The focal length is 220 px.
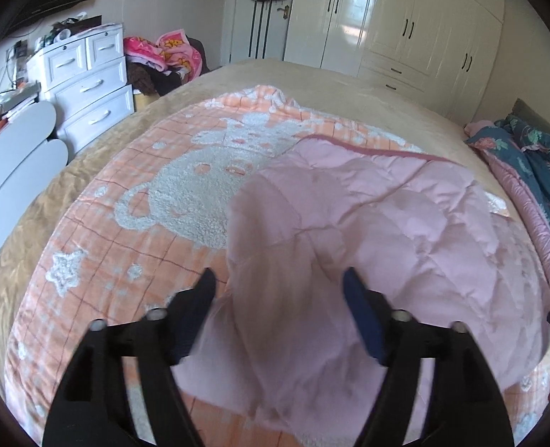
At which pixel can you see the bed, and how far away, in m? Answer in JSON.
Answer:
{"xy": [343, 86], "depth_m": 0.865}

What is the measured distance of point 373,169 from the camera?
221mm

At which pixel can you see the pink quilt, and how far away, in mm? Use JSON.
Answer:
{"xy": [402, 233], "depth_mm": 150}

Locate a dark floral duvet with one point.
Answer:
(528, 157)

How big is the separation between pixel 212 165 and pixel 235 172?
3.9 centimetres

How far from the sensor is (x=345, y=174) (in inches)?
8.23

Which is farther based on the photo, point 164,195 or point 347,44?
point 347,44

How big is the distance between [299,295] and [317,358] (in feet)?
0.12

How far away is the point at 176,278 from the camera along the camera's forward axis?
0.652ft

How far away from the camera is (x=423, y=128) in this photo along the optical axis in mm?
712

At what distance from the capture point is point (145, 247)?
8.31 inches

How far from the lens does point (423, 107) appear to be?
111.2 cm

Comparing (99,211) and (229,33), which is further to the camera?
(229,33)

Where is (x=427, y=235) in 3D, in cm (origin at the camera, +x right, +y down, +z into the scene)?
(12.5, 1.1, 14.8)

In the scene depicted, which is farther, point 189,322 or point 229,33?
point 229,33

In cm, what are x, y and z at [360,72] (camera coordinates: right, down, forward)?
(90.4, -159.5, 179.2)

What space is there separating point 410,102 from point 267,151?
136.0 centimetres

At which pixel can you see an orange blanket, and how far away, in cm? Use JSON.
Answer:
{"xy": [111, 240], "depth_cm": 20.5}

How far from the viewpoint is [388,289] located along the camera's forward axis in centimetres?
12.2

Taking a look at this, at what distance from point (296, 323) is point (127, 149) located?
382 millimetres

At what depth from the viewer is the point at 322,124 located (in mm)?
442
